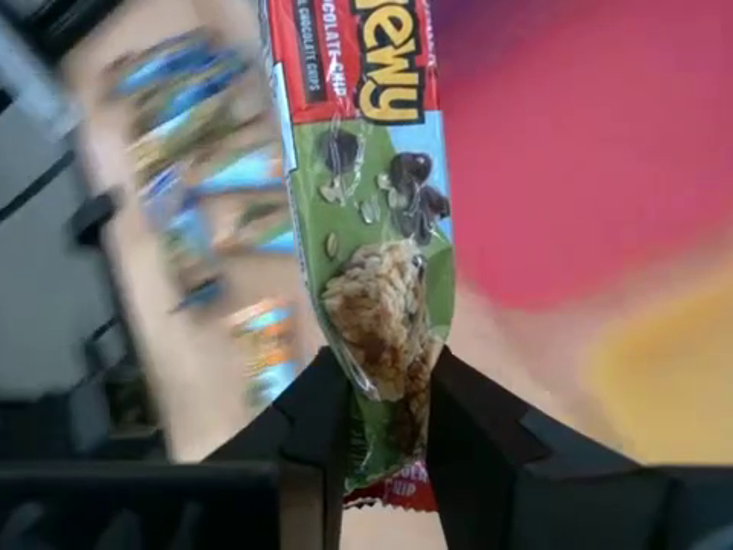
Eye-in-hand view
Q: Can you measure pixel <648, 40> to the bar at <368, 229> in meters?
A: 0.300
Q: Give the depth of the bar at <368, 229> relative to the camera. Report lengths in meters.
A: 0.086
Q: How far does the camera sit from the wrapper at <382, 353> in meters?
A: 0.086
